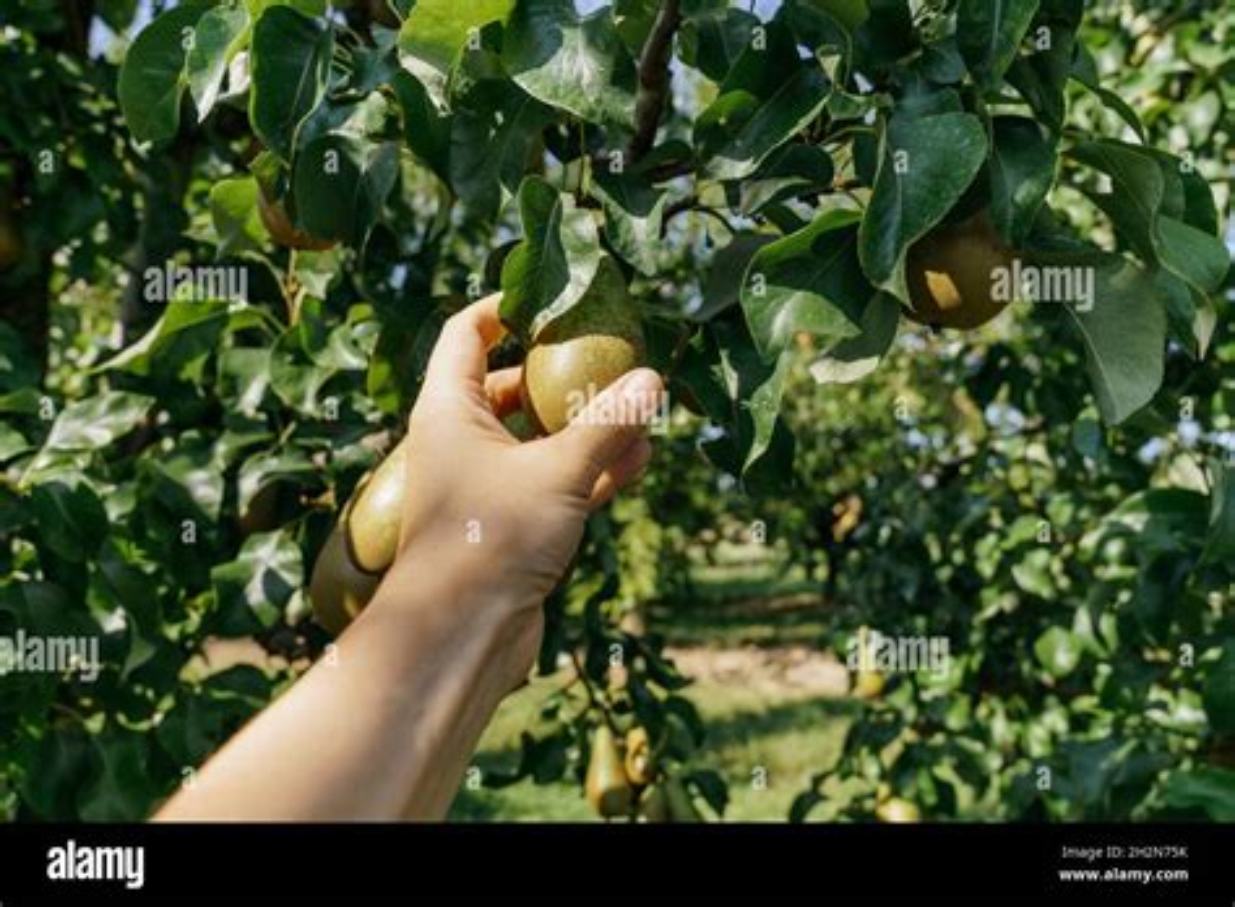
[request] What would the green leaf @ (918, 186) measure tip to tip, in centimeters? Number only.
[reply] 7.6
